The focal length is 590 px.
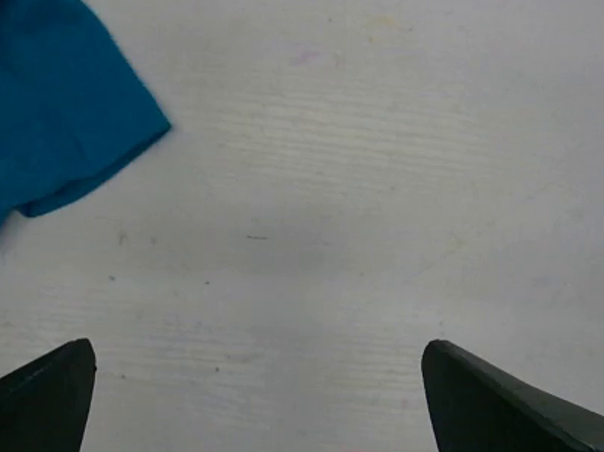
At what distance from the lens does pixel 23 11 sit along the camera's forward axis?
25.8 cm

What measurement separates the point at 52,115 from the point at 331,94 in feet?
0.412

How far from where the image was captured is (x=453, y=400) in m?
0.128

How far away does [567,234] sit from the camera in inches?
11.01

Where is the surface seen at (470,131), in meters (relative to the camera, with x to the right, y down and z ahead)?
(0.076, -0.042, 0.275)

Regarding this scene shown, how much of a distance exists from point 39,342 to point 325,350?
13.9 cm

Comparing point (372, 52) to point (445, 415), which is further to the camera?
point (372, 52)

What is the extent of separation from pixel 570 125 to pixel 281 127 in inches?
5.14

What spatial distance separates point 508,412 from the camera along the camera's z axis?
10.0cm

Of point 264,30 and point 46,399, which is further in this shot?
point 264,30

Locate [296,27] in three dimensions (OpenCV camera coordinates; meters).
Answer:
(-0.003, -0.087, 0.269)

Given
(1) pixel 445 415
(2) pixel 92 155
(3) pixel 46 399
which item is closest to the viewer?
(3) pixel 46 399

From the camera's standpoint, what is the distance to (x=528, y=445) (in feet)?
0.302

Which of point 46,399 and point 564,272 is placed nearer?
point 46,399

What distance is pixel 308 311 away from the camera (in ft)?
0.908

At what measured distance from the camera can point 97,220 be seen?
0.886 ft

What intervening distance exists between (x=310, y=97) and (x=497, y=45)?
86 millimetres

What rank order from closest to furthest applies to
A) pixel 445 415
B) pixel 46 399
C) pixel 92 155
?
pixel 46 399
pixel 445 415
pixel 92 155

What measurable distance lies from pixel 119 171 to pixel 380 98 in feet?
0.404

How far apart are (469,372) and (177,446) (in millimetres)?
202

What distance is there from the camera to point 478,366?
0.122 meters

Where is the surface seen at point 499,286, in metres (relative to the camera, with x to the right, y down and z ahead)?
(0.092, 0.029, 0.280)

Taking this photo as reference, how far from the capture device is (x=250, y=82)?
27.0 cm
